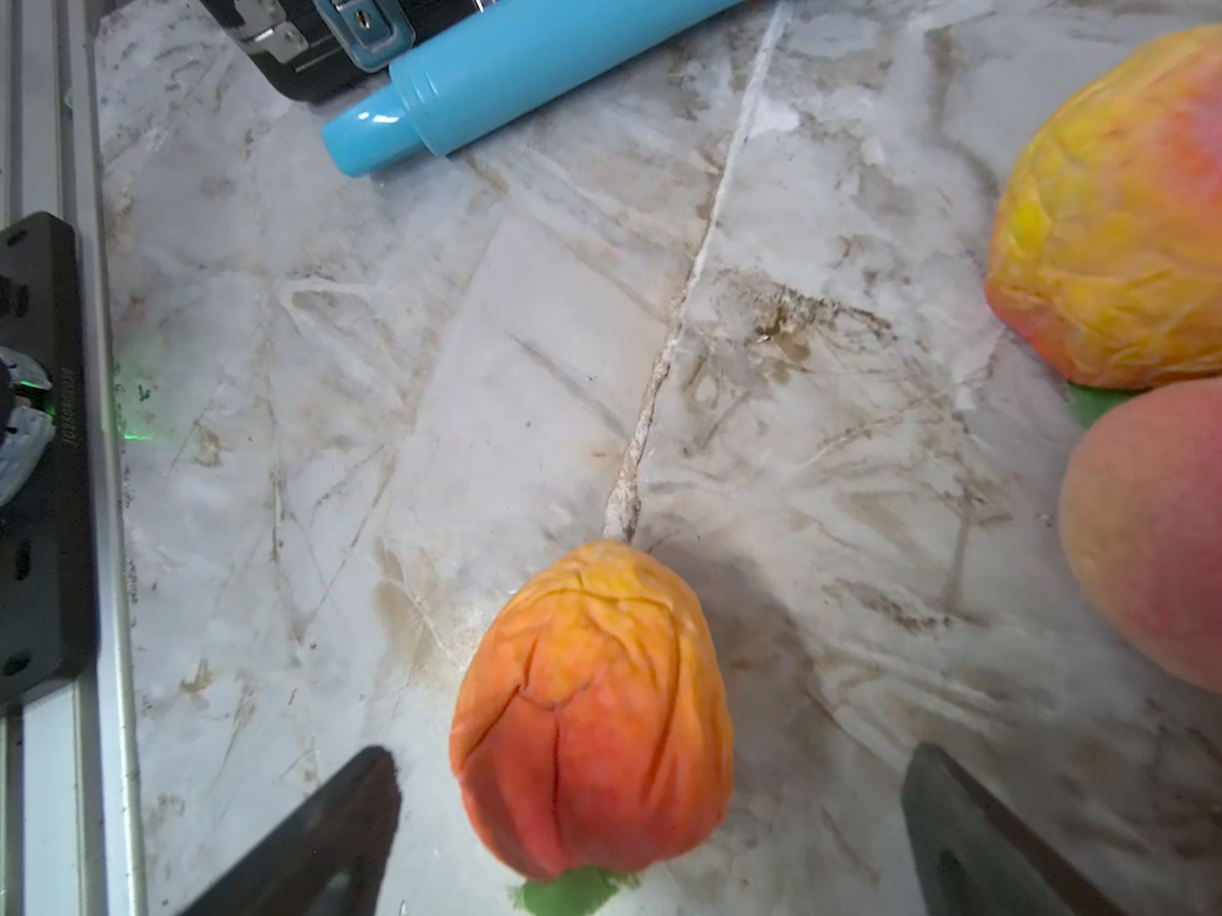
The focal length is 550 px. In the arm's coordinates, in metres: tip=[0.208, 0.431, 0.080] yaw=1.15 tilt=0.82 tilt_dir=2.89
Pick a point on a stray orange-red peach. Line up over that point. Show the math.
Stray orange-red peach: at (592, 654)
Going straight down, the gripper lands at: (661, 769)
Gap right in the picture ~ -0.014 m
Gap up in the picture ~ 0.019 m
Picture right, in the arm's axes = (cos(yaw), sin(yaw)) = (cos(1.15), sin(1.15)) = (0.408, 0.913)
Picture up, in the arm's axes = (-sin(yaw), cos(yaw)) = (-0.913, 0.408)
Move = gap right * picture right + gap up * picture up = -0.014 * (0.408, 0.913) + 0.019 * (-0.913, 0.408) = (-0.023, -0.005) m
Target = tip + move = (0.208, 0.431) + (-0.023, -0.005) = (0.185, 0.426) m
Distance to move = sqrt((-0.023)**2 + (-0.005)**2) = 0.024 m
Lined up already (within 0.02 m)? 0.024 >= 0.02, so no
